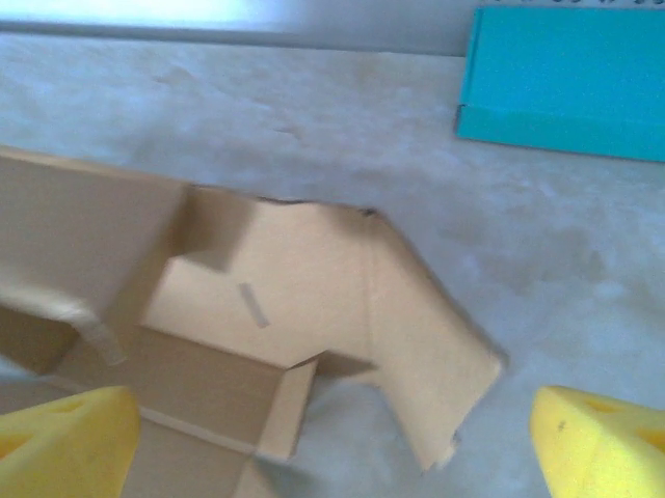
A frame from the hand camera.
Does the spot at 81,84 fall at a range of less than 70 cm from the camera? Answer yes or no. yes
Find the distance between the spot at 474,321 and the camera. about 24.1 cm
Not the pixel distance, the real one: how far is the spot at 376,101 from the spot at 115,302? about 29.7 cm
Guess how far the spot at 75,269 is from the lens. about 10.8 cm
